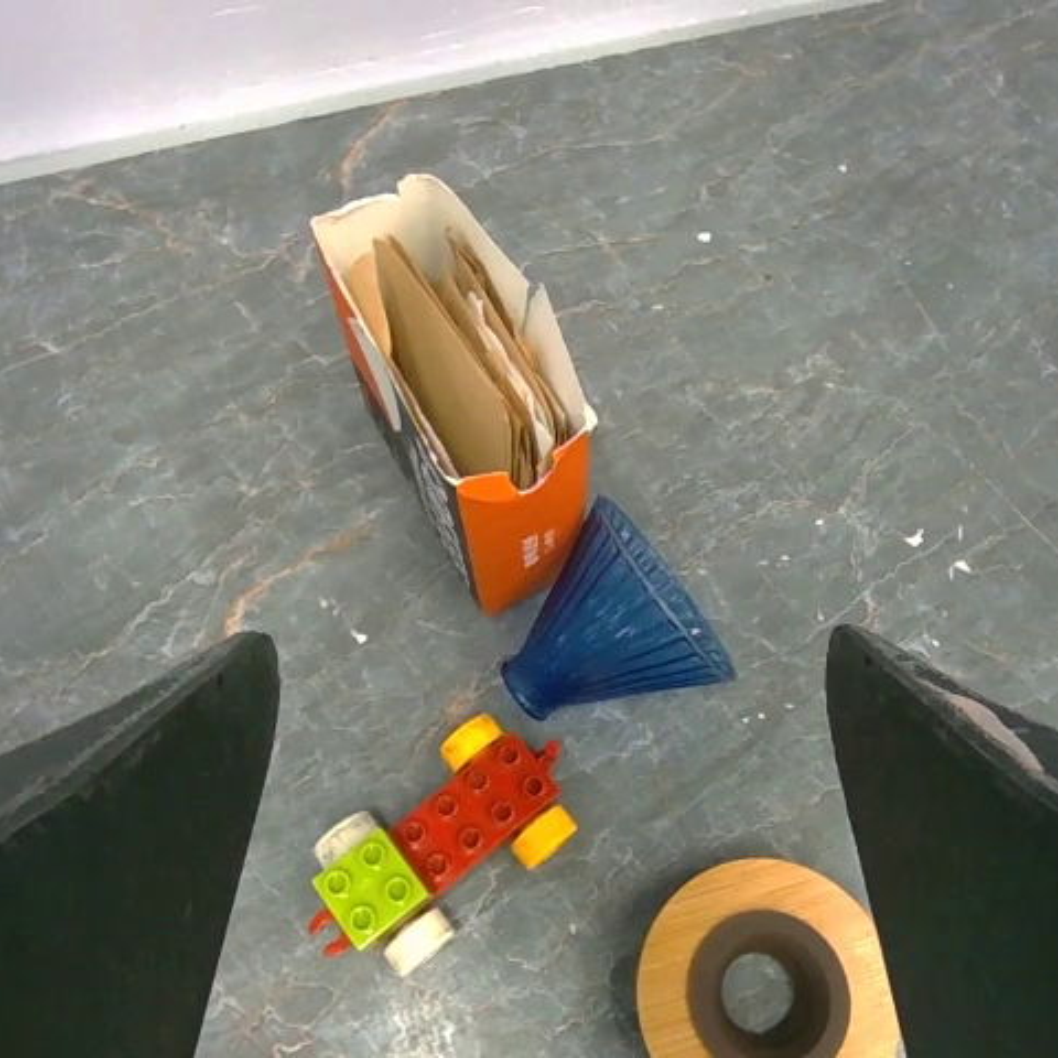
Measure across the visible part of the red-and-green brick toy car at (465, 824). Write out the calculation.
Real size ≈ 10.9 cm
Endpoints: (339, 925), (561, 748)
Apparent size = √((561 - 339)² + (925 - 748)²) = 284 px
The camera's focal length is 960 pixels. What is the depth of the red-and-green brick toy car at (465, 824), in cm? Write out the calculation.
Distance = focal length × real size / apparent size = 960 × 10.9 / 284 = 36.8 cm
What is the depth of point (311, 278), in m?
0.52
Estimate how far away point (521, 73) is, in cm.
57.9
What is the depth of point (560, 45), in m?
0.59
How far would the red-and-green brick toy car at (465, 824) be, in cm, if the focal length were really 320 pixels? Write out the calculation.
Distance = focal length × real size / apparent size = 320 × 10.9 / 284 = 12.3 cm
